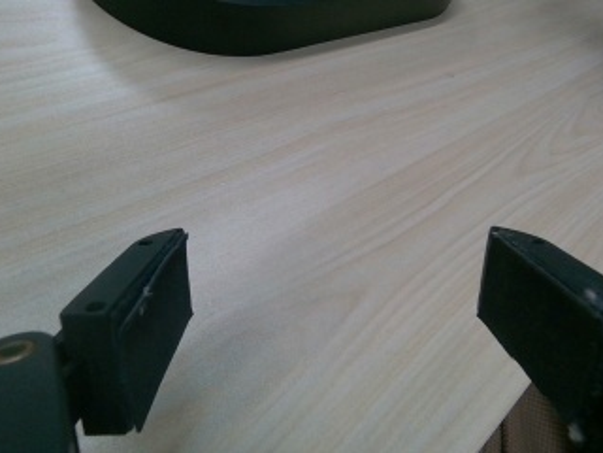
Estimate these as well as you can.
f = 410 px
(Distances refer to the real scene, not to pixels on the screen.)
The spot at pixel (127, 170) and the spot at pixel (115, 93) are 4.3 cm apart.
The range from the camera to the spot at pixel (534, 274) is 8.1 cm.
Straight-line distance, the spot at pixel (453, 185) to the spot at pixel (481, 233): 2.9 cm.
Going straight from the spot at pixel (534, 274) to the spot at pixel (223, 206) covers 11.7 cm.
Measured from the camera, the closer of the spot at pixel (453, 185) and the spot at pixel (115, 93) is the spot at pixel (115, 93).
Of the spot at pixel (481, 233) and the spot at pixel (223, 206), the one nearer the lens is the spot at pixel (223, 206).
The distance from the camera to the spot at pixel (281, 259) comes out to 16.3 cm.
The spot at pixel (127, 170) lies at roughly 16.2 cm from the camera.
